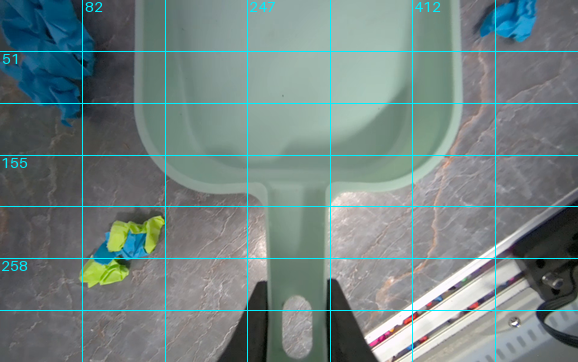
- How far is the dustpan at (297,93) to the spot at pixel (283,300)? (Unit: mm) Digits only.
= 97
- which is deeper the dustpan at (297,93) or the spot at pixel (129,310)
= spot at pixel (129,310)
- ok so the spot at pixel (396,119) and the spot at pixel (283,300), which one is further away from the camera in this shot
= spot at pixel (396,119)
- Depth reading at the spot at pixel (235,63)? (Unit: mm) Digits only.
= 113
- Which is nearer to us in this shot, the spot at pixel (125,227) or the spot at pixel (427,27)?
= spot at pixel (427,27)
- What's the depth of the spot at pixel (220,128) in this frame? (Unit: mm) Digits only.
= 116
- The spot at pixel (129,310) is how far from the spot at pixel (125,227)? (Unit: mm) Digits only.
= 80
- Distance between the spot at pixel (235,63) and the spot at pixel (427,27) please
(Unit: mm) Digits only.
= 101
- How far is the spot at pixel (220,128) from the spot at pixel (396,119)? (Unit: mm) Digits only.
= 98
